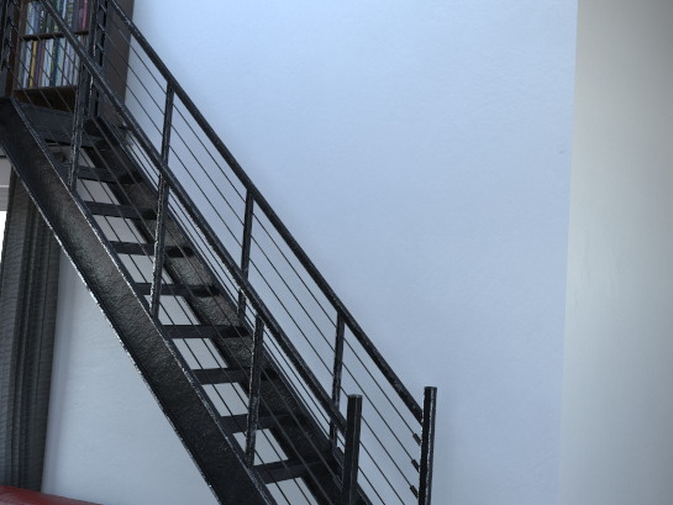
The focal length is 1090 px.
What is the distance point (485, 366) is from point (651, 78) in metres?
1.79

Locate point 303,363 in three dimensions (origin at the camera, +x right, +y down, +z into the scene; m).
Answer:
(-0.12, 0.41, 4.20)

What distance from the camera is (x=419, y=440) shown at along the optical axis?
14.9 feet

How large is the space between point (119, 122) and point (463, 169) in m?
2.11

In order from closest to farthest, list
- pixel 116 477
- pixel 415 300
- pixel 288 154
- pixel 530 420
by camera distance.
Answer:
pixel 530 420
pixel 415 300
pixel 288 154
pixel 116 477

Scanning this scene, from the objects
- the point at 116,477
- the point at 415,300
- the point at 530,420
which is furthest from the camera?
the point at 116,477

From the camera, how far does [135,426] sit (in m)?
5.81

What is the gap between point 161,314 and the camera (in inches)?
227

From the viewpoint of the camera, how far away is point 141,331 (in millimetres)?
4675

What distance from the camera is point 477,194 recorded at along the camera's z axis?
4774 millimetres

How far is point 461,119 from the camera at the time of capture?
15.9 feet

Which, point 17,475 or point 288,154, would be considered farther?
point 17,475

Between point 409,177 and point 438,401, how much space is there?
1009mm

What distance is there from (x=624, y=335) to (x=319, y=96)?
185cm

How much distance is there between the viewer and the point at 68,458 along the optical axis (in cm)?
606

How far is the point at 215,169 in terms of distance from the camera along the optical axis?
18.4 feet

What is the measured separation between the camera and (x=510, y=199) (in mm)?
4681

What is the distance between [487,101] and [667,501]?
2.42 metres

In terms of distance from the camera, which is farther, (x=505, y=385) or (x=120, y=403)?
(x=120, y=403)

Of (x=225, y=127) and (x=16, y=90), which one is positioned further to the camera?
(x=16, y=90)

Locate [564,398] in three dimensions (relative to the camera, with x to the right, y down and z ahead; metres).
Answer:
(0.94, 0.60, 4.53)

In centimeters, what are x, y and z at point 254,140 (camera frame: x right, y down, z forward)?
(-40, -56, 549)

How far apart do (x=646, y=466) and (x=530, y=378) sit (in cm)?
122
